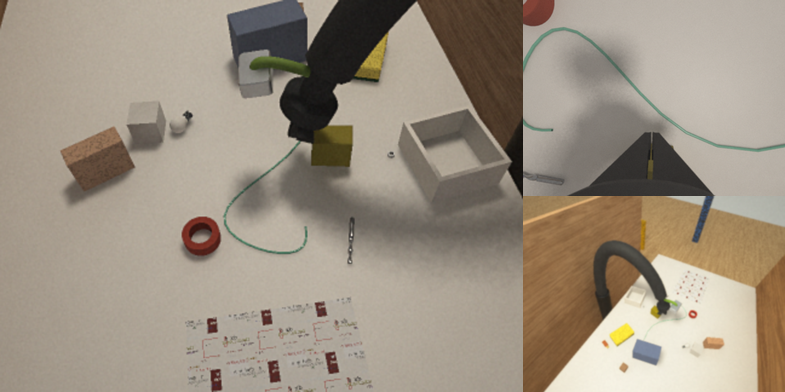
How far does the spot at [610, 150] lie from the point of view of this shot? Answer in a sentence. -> The distance between the lens and the spot at [610, 150] is 0.165 metres.
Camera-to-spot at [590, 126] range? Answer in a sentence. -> In this image, the depth of the spot at [590, 126] is roughly 0.162 metres.
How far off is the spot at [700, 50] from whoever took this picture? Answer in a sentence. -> The distance from the camera to the spot at [700, 50] comes out to 0.149 metres.
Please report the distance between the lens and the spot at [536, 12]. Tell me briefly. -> The spot at [536, 12] is at a depth of 0.136 metres.
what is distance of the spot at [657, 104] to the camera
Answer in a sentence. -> Seen from the camera, the spot at [657, 104] lies at a depth of 0.157 metres.
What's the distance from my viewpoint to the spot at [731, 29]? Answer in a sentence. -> The camera is separated from the spot at [731, 29] by 0.146 metres.
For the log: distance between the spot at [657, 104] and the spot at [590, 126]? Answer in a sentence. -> distance from the spot at [657, 104] to the spot at [590, 126] is roughly 0.084 metres
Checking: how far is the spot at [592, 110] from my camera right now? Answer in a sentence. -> The range from the camera to the spot at [592, 110] is 0.160 metres.
